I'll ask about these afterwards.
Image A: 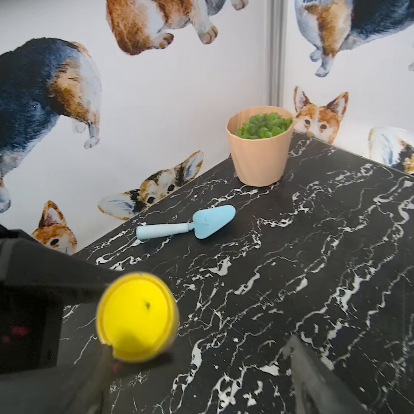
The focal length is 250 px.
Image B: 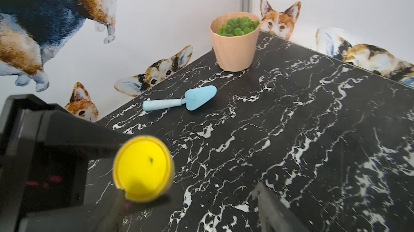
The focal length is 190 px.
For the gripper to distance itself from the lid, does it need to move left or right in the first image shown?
right
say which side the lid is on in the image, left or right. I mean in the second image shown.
left
